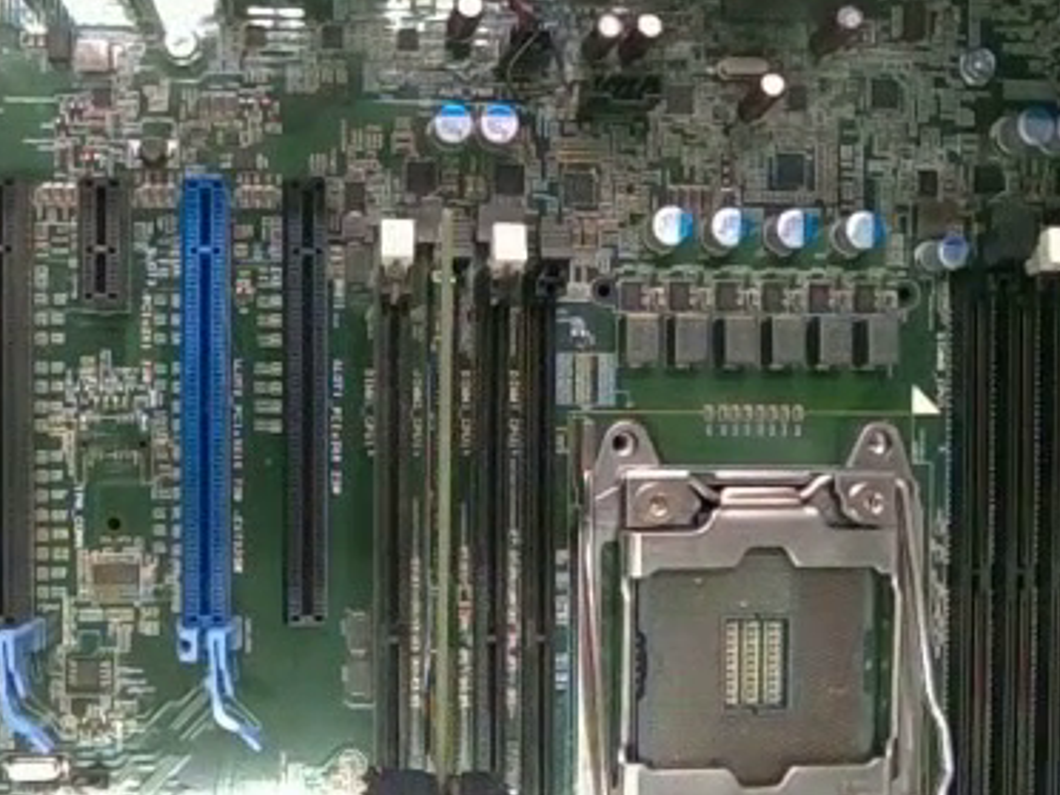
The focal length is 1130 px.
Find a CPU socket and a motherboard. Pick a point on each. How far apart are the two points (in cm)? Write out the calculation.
CPU socket: at (753, 671), depth ≈ 23.9 cm
Motherboard: at (215, 406), depth ≈ 23.0 cm
Gap in the image plane ≈ 12.6 cm
Depth gap = 23.9 − 23.0 = 0.9 cm
Total distance = √(gap in the image plane² + depth gap²) = √(12.6² + 0.9²) = 12.6 cm
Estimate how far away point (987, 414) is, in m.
0.241
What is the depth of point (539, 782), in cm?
23.8
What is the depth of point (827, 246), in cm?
24.1
